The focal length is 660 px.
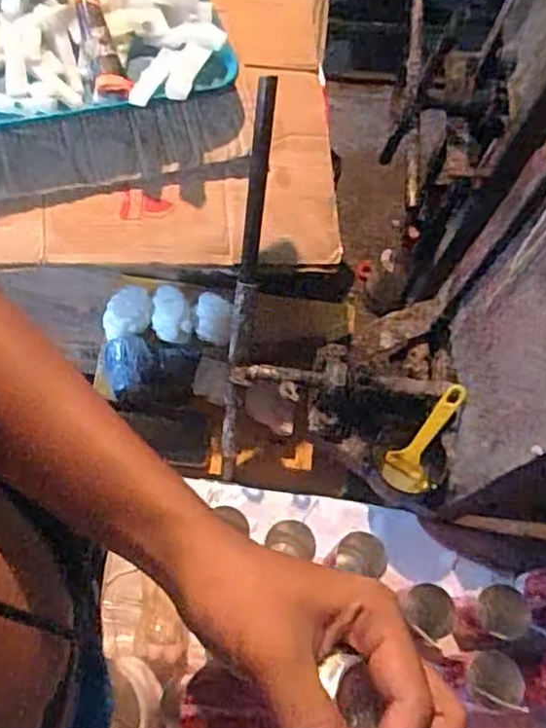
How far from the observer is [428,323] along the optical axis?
0.825 meters

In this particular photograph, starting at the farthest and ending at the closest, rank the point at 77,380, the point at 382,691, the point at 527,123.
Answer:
the point at 527,123
the point at 77,380
the point at 382,691

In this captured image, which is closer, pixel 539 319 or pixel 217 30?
pixel 539 319

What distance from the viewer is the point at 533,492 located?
71.4 cm

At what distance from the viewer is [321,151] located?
0.784m

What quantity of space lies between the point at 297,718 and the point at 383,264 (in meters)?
1.379

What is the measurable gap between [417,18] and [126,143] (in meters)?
0.806

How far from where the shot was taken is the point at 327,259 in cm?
74.7

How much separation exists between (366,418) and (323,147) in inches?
12.33

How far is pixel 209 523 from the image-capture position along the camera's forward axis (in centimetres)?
31.5

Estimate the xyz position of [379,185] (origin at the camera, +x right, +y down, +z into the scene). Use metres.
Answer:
(0.242, -0.434, 1.692)

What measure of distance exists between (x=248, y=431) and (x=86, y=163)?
371mm

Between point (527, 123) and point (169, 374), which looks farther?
point (527, 123)

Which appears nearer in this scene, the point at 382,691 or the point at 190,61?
the point at 382,691

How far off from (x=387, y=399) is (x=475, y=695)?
0.300m

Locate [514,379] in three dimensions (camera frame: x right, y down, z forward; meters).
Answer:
(0.212, 0.015, 0.645)

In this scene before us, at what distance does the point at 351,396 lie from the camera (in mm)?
760

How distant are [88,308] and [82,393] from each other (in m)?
0.622

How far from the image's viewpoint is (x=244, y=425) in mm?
831

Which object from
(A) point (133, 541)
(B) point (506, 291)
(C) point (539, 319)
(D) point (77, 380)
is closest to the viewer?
(A) point (133, 541)

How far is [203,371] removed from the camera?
2.740 ft

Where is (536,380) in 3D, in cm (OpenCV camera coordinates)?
(21.5, 1.4, 60.2)

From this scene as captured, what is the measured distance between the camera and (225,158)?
28.51 inches
